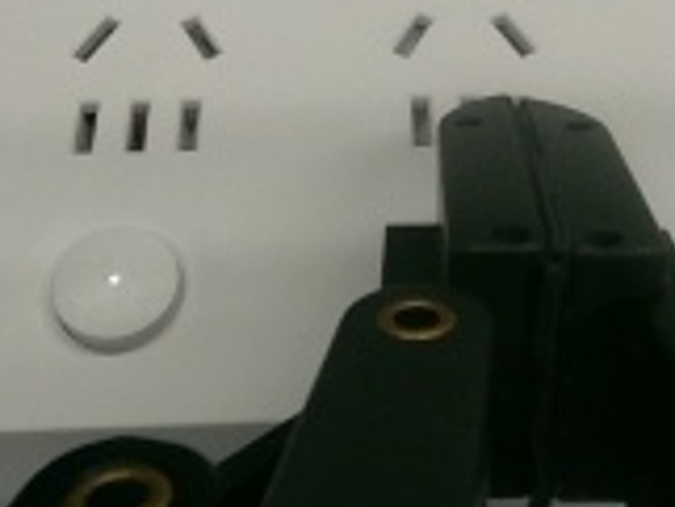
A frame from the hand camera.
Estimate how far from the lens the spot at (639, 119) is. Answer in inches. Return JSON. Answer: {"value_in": 4.5}
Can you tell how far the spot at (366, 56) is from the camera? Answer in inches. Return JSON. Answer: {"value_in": 4.7}
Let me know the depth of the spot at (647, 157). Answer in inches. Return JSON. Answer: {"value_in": 4.4}
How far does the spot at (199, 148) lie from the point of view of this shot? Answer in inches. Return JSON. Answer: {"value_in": 4.5}
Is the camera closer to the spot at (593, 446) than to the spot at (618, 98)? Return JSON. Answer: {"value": true}
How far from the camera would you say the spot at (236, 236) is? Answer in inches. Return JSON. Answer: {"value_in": 4.3}
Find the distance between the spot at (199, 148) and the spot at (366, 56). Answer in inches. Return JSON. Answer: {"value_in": 1.0}
